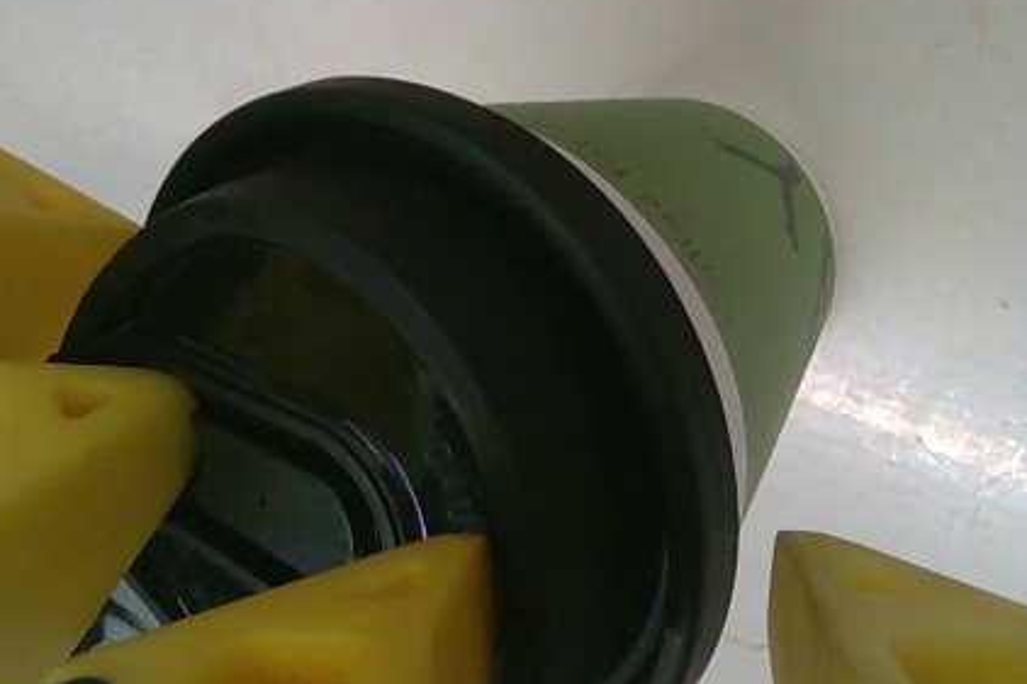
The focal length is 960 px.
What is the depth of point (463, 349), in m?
0.088
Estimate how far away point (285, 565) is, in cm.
10.6
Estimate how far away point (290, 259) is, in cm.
9.9
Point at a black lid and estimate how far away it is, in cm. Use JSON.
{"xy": [424, 337], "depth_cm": 8.9}
